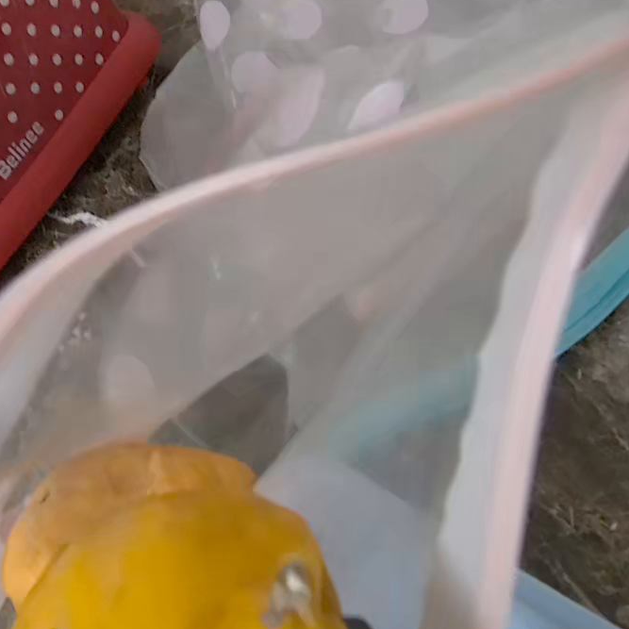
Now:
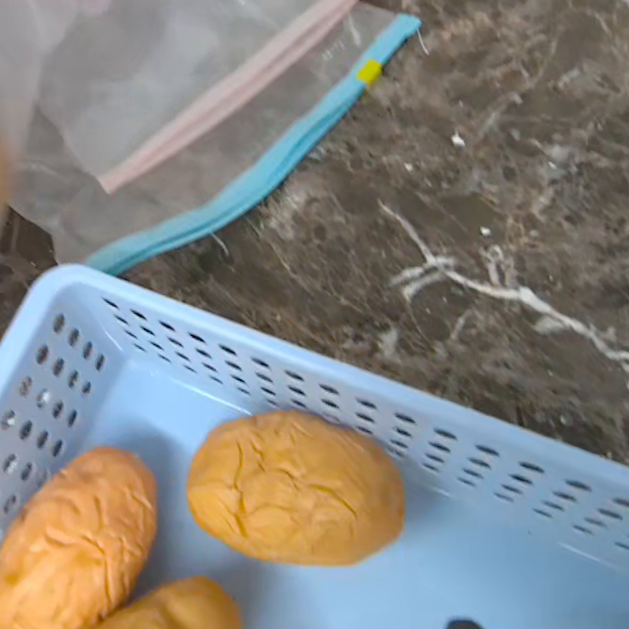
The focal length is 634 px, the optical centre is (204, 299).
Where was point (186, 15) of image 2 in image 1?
[466, 82]
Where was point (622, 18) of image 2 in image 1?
out of view
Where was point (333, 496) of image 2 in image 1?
out of view
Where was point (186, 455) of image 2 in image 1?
out of view
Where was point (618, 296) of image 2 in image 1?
out of view
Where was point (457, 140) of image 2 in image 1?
out of view
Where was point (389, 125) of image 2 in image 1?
out of view
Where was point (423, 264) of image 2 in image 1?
out of view
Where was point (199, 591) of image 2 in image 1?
out of view
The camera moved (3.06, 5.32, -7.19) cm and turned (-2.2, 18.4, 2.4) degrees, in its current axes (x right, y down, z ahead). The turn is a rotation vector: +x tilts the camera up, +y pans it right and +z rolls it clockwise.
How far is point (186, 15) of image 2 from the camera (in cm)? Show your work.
In image 1: (466, 82)
Lens distortion: small, but non-square pixels can throw off triangulation
Estimated depth ~ 39.1 cm
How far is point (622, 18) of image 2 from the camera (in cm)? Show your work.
In image 1: out of view, so can't triangulate
Estimated depth ~ 36.9 cm
